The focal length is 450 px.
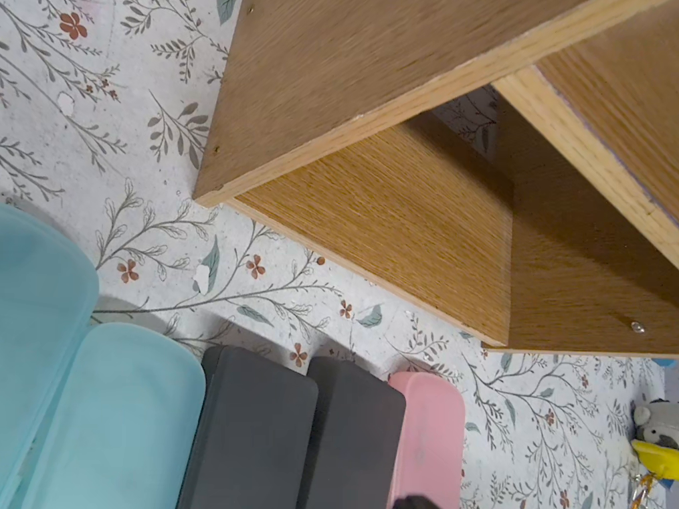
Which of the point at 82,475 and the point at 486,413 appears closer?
the point at 82,475

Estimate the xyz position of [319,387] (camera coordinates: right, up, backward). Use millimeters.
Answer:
(-14, -75, -275)

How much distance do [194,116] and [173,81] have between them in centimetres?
2.3

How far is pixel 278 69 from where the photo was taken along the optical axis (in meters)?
0.23

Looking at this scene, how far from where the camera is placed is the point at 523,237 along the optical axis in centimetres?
47.9

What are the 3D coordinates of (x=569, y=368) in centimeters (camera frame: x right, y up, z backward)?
(23.5, -11.7, -58.8)

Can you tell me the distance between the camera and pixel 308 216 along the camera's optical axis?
0.973ft

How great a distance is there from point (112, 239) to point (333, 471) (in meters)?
0.18

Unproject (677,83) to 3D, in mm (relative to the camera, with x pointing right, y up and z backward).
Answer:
(137, 69, -250)

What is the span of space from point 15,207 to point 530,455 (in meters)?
0.50

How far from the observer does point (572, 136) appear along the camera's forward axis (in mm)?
177

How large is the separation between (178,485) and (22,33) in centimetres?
23.3

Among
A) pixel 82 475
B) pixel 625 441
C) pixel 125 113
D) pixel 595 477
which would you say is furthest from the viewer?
pixel 625 441

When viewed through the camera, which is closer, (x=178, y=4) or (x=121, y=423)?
(x=121, y=423)

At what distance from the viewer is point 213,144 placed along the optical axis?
26.2cm

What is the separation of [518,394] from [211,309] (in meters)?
0.35

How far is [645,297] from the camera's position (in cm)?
40.6

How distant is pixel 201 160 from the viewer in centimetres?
26.6

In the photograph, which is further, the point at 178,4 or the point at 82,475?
the point at 178,4

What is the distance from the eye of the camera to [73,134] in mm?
207

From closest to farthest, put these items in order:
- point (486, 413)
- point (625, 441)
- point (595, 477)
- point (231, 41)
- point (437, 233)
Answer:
point (231, 41) → point (437, 233) → point (486, 413) → point (595, 477) → point (625, 441)

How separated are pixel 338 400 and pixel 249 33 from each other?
0.724 feet

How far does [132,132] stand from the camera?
0.23 metres
